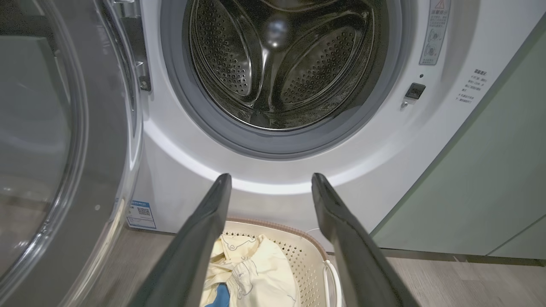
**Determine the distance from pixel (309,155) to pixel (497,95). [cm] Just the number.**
29.0

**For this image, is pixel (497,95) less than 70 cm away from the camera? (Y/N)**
Y.

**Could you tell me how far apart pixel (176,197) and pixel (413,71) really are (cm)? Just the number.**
47.6

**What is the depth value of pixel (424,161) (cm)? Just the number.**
35.8

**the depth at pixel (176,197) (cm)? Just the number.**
43.8

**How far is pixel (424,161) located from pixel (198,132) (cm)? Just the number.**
39.7

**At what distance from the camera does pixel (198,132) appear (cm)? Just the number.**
35.8

